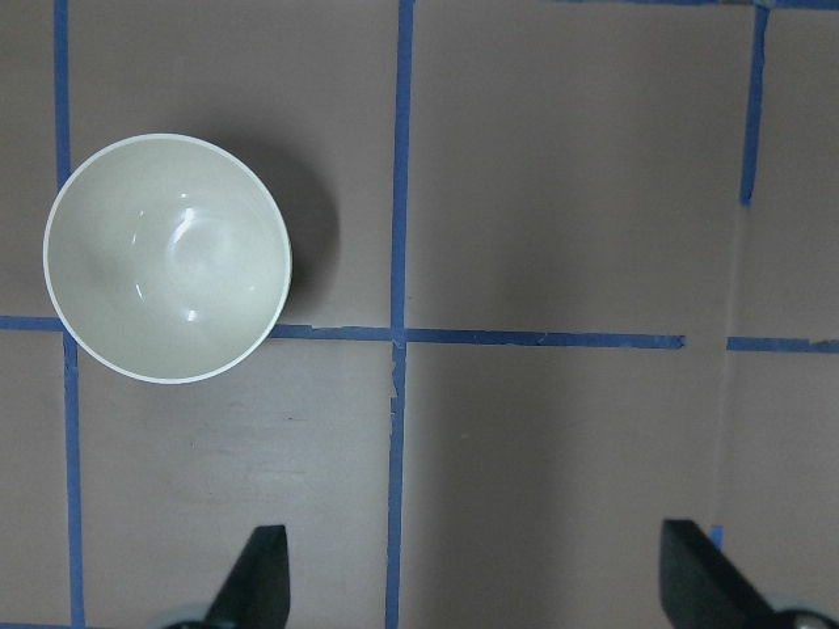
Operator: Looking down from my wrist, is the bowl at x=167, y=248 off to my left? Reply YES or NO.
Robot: YES.
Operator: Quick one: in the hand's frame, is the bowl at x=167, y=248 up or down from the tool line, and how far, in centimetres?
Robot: Up 7.5 cm.
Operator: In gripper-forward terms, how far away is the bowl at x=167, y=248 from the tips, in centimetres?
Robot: 28.5 cm.
